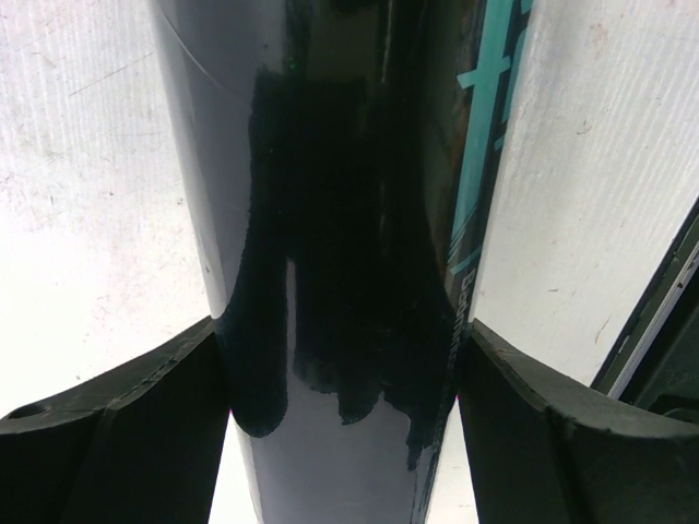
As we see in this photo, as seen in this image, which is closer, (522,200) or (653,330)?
(522,200)

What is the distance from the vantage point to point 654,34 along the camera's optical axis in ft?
0.542

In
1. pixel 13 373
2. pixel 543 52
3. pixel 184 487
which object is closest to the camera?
pixel 184 487

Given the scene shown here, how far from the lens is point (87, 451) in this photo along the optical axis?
6.9cm

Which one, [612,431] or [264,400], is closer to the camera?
[612,431]

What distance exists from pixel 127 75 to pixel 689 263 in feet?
0.830

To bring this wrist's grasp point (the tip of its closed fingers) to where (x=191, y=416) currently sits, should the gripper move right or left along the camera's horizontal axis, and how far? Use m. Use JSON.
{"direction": "left", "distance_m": 0.035}

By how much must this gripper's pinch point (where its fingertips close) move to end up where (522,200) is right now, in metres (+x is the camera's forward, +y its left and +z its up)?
(0.049, -0.075, 0.045)

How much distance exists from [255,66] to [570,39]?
5.54 inches

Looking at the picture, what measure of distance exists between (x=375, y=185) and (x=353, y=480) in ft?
0.280

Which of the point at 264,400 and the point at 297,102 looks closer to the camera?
the point at 297,102

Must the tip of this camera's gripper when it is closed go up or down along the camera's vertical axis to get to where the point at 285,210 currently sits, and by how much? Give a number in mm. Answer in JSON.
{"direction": "up", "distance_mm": 28}

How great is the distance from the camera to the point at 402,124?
0.080 metres

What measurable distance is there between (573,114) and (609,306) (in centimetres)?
9.7

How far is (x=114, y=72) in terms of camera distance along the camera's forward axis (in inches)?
7.06

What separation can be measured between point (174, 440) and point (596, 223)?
185mm

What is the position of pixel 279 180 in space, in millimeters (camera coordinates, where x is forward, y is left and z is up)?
(85, 12, 14)

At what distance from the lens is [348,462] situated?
123mm

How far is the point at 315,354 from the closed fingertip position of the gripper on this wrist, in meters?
0.045

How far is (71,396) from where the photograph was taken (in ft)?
0.276

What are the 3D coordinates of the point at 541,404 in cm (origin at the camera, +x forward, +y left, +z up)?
(7.8, -3.2, -2.4)

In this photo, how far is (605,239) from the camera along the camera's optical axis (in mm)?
205

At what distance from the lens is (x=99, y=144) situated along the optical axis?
0.634 feet

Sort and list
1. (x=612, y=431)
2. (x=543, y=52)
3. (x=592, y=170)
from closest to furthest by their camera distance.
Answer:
1. (x=612, y=431)
2. (x=543, y=52)
3. (x=592, y=170)

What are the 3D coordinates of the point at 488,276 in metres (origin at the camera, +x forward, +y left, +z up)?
(0.217, -0.065, -0.007)

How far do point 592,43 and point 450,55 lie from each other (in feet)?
0.407

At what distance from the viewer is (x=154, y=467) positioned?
0.091m
